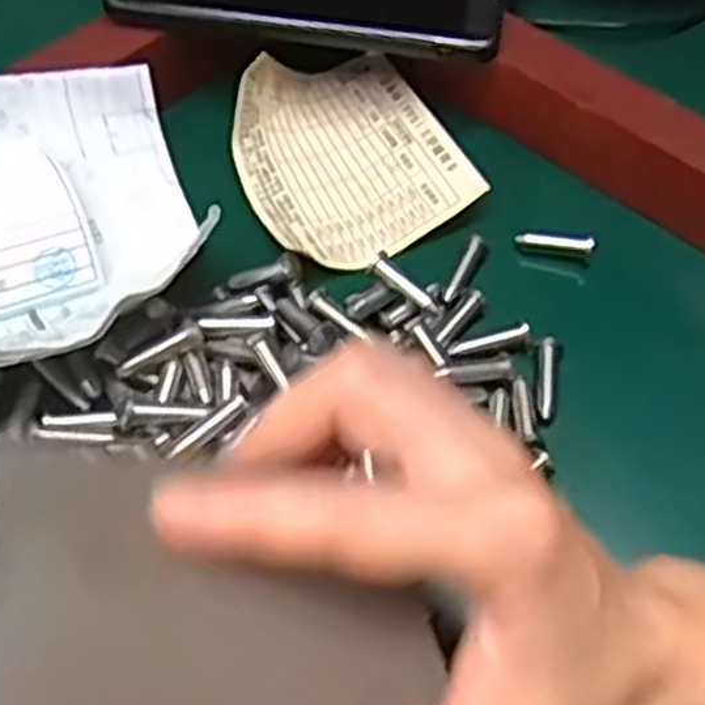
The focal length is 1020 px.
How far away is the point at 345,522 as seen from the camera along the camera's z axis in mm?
212

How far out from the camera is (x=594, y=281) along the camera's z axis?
16.97 inches

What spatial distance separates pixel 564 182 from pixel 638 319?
66 millimetres

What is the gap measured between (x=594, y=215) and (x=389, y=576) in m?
0.247

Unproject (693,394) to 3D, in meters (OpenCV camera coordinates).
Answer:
(0.145, 0.018, 0.425)

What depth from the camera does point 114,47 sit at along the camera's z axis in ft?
1.351

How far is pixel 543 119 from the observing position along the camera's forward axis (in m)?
0.414

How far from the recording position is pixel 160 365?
0.358 meters

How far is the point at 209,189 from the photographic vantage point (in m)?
0.410

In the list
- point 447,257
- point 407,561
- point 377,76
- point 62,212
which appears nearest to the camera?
point 407,561

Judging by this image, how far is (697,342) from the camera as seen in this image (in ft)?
1.360

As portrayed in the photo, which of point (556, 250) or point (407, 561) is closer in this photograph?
point (407, 561)

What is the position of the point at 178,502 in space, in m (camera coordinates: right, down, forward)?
(-0.036, 0.031, 0.217)

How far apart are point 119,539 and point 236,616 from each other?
0.095 ft

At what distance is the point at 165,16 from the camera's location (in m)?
0.412

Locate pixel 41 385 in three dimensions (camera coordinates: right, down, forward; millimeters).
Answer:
(-107, 11, 361)

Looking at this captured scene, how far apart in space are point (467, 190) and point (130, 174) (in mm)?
133

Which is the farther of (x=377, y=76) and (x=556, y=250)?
(x=377, y=76)

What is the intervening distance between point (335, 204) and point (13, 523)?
0.232m

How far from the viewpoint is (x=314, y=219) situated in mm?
407

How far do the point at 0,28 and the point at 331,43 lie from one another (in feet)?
0.720

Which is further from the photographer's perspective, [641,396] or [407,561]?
[641,396]

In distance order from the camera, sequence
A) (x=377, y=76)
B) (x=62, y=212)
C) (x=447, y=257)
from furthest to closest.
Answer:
(x=377, y=76), (x=447, y=257), (x=62, y=212)
